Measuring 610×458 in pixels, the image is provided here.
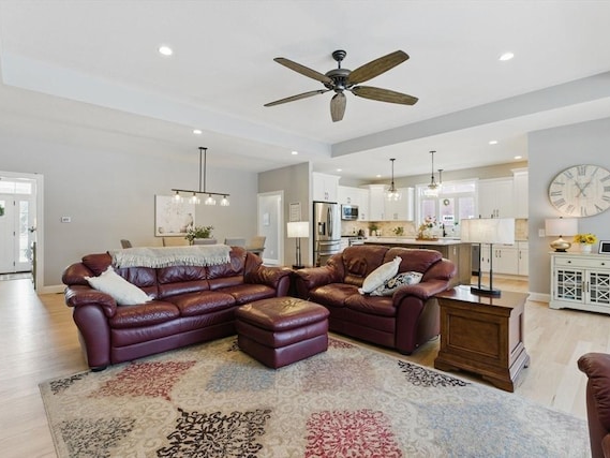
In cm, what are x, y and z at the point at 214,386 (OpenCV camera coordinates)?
(-69, 121, 240)

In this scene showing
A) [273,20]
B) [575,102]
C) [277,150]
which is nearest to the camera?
[273,20]

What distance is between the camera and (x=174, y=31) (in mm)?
2739

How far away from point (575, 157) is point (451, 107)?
6.43 feet

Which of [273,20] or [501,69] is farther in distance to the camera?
[501,69]

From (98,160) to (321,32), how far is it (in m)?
5.44

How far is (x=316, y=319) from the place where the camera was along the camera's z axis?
290 cm

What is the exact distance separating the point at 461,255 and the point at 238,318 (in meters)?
4.75

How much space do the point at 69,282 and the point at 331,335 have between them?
9.04ft

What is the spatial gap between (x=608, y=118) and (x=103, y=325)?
6549mm

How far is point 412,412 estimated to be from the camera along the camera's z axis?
82.0 inches

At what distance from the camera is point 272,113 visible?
4761mm

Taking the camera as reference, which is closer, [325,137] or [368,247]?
[368,247]

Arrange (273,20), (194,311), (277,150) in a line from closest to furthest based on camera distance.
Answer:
(273,20), (194,311), (277,150)

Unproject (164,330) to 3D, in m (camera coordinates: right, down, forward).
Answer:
(-1.34, 0.97, 2.97)

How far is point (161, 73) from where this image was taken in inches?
138

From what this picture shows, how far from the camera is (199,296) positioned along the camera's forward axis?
3.36 meters

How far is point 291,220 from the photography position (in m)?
7.45

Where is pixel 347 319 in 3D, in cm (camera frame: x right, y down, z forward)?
(46, 97, 341)

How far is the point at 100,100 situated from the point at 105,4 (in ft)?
5.14

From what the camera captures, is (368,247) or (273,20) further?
(368,247)

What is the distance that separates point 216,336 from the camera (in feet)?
10.9

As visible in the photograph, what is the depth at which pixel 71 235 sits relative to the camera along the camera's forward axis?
5.92 metres
